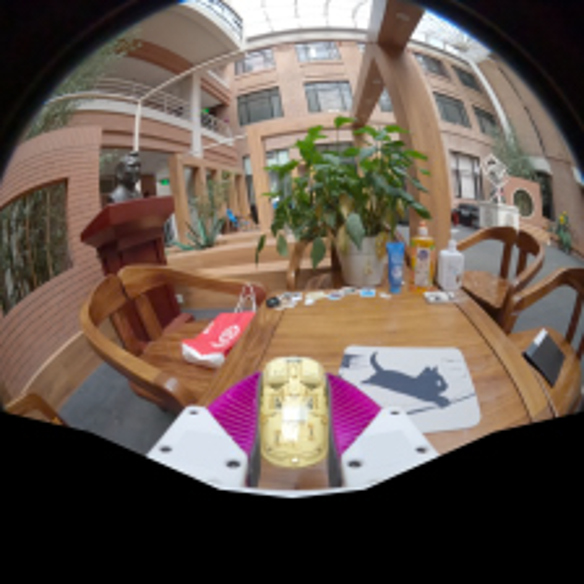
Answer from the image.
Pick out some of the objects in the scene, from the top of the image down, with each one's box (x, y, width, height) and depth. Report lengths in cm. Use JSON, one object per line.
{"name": "dark bust statue", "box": [107, 151, 34, 52], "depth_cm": 107.1}
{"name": "red wooden pedestal", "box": [81, 198, 109, 146], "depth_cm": 116.6}
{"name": "orange liquid bottle", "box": [409, 222, 26, 70], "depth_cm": 58.8}
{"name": "white pump bottle", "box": [438, 232, 26, 60], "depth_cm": 58.7}
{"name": "blue tube", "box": [386, 242, 18, 53], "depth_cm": 61.7}
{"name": "wooden chair", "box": [81, 266, 164, 146], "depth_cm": 44.0}
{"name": "red and white bag", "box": [182, 284, 74, 84], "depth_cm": 73.8}
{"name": "cat print placemat", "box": [339, 347, 141, 86], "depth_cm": 30.3}

